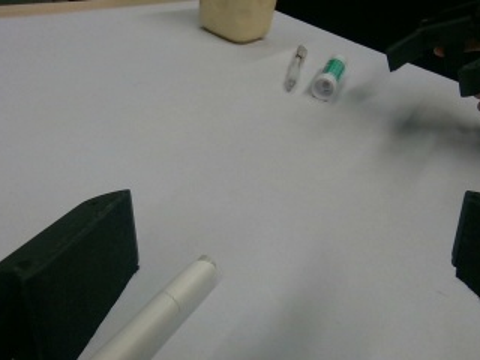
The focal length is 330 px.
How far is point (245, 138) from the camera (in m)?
0.267
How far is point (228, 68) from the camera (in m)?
0.367
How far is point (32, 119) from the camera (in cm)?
22.9
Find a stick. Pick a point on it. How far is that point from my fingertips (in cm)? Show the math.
Where the fingertips would meet: at (295, 198), depth ≈ 11.2 cm
Stick: at (158, 315), depth ≈ 14.2 cm
Ahead = object depth − fingertip depth = 14.2 − 11.2 = 3.0 cm
Right of the fingertips ≈ -5.7 cm
Down from the fingertips ≈ 5.3 cm
Straight-line distance = √(ahead² + right² + down²) = √(3.0² + (-5.7)² + 5.3²) = 8.3 cm
